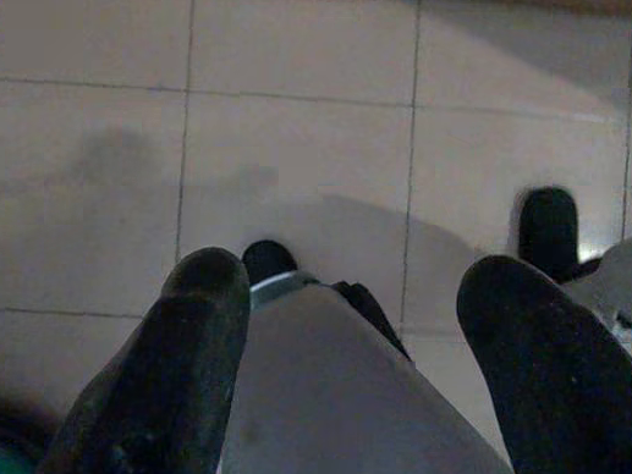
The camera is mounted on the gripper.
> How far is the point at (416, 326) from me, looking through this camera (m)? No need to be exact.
0.62 metres
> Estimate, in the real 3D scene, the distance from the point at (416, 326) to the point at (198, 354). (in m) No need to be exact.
0.58 metres
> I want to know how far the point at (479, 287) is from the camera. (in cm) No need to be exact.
10 centimetres
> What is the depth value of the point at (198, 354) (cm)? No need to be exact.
7 centimetres
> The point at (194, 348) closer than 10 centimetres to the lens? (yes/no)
yes
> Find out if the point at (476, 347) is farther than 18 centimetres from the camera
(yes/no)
no
